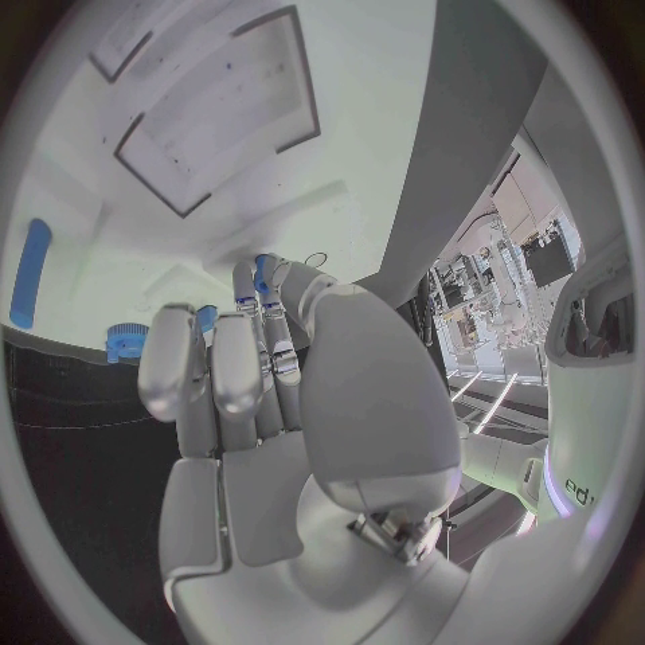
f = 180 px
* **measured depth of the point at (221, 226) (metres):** 0.1
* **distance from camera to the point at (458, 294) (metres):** 2.6
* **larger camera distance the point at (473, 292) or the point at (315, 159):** point at (473, 292)
